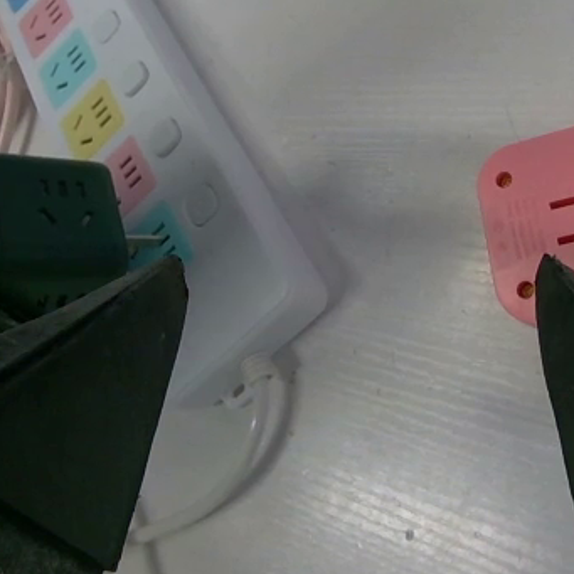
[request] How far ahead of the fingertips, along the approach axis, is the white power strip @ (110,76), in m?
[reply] 0.169 m
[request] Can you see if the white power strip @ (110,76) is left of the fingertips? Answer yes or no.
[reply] yes
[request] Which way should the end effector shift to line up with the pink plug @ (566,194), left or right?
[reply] right
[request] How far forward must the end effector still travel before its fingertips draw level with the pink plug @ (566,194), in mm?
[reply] 62 mm
